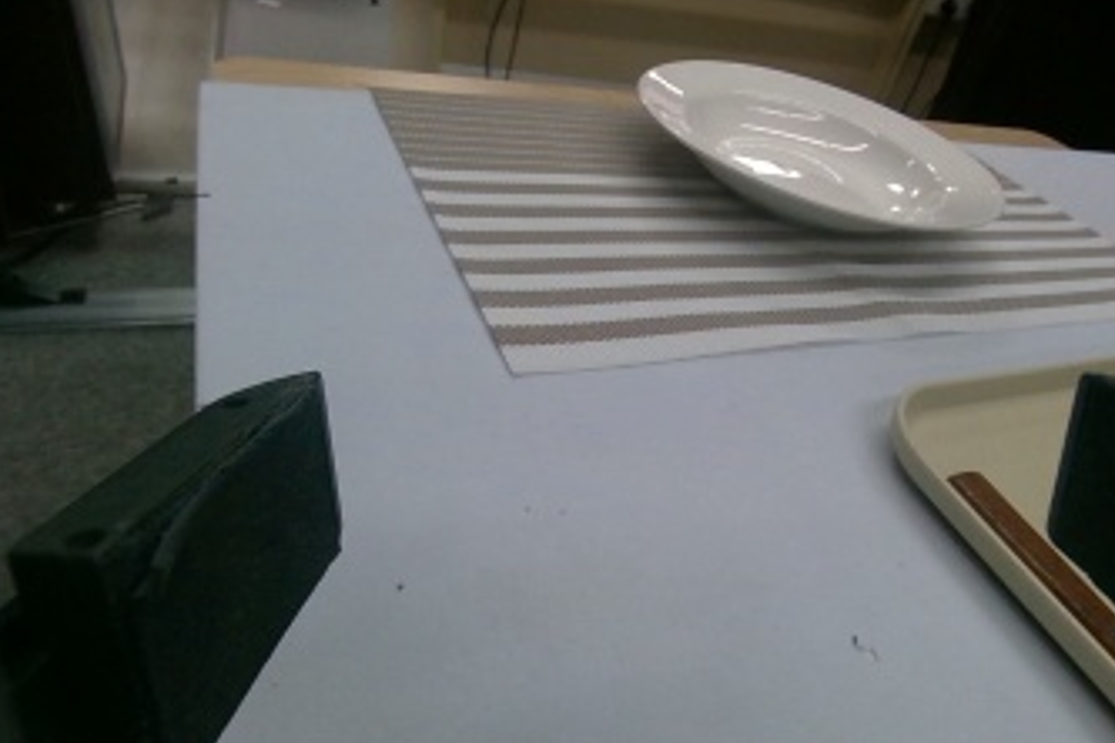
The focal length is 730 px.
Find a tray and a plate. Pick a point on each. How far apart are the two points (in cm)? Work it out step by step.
Tray: at (972, 426), depth ~ 27.5 cm
Plate: at (811, 148), depth ~ 45.8 cm
Gap in the image plane ~ 16.5 cm
Depth gap = 45.8 - 27.5 = 18.3 cm
Total distance = sqrt(gap in the image plane**2 + depth gap**2) = sqrt(16.5**2 + 18.3**2) = 24.6 cm
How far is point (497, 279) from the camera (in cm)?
28.5
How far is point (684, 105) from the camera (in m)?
0.422
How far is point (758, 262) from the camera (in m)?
0.346
